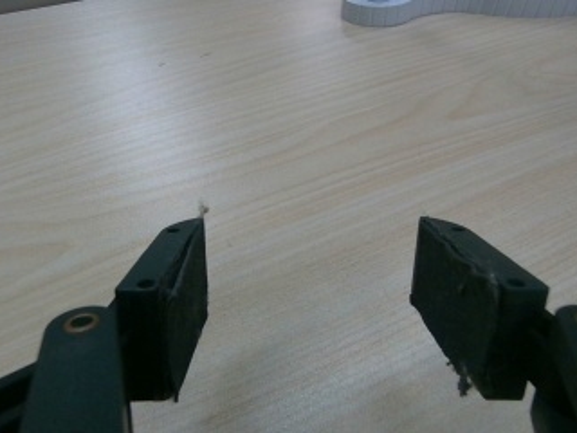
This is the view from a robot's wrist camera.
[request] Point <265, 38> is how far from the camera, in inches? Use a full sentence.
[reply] The distance from the camera to point <265, 38> is 12.0 inches.
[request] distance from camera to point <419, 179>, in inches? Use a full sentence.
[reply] Along the camera's viewing axis, point <419, 179> is 7.1 inches out.
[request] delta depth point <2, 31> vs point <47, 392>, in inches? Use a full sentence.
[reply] Behind point <47, 392>, at a greater camera distance, sits point <2, 31>, by 11.5 inches.
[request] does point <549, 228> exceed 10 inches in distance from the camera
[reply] nope
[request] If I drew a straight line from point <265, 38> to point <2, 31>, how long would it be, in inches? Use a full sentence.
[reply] The real-world distance between point <265, 38> and point <2, 31> is approximately 9.6 inches.
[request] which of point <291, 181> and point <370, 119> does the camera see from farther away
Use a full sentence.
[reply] From the camera's viewpoint, the farther of point <291, 181> and point <370, 119> is point <370, 119>.
